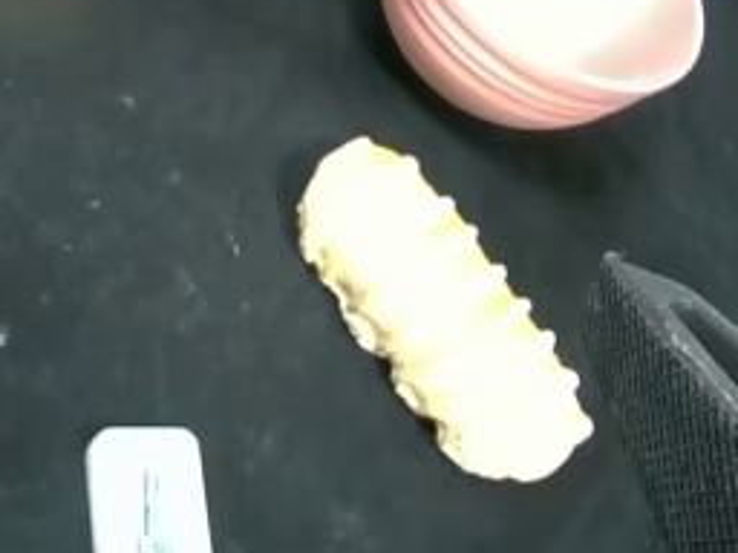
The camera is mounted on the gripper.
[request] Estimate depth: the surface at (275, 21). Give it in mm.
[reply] 426 mm
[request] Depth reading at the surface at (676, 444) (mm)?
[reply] 113 mm
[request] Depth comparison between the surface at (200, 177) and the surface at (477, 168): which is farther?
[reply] the surface at (477, 168)
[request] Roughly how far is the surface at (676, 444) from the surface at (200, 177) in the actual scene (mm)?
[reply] 275 mm
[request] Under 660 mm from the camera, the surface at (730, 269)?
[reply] yes
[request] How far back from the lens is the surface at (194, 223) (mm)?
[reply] 352 mm
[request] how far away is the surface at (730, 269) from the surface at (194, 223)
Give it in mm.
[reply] 280 mm
